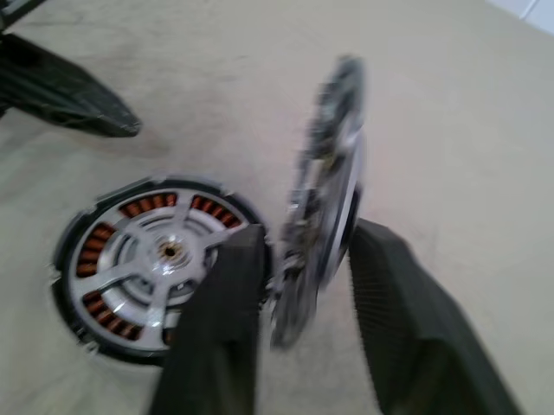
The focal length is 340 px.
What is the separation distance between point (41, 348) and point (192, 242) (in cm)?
7.6

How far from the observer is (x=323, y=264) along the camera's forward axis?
3.33 inches

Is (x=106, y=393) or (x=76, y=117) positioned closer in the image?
(x=106, y=393)

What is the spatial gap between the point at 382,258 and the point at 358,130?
0.034 metres

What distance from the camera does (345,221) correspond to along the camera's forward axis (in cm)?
8.5

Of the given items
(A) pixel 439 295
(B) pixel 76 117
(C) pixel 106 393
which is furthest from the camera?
(B) pixel 76 117

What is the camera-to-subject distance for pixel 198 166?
0.217 metres

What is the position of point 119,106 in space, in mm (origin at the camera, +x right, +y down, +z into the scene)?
(-86, -57, 190)

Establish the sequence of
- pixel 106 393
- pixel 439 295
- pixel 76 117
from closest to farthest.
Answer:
pixel 439 295 < pixel 106 393 < pixel 76 117

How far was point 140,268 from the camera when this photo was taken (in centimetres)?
15.1

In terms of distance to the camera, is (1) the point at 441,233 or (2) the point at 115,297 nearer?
(2) the point at 115,297

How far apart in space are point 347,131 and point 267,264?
43 mm

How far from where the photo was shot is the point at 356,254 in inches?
3.32

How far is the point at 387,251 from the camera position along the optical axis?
2.91 inches

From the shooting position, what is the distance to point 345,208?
85 millimetres

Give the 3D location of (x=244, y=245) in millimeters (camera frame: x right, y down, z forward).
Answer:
(-6, 9, 79)

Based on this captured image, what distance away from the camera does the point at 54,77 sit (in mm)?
177

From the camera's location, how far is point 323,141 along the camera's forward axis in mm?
94

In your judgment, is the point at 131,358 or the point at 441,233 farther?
the point at 441,233

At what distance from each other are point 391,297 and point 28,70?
20.3 centimetres

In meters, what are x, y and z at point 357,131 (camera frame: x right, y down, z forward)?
(0.022, -0.019, 0.087)

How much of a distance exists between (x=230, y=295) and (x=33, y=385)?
12.3cm

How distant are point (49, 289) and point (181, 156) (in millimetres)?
106
